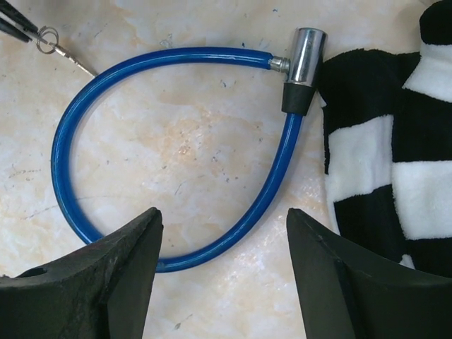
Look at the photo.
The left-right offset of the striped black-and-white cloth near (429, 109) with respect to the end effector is 5.6 inches right.
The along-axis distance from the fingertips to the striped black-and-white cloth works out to 3.5 inches.
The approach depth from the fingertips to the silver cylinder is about 5.2 inches.
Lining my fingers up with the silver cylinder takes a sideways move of 2.3 inches right.
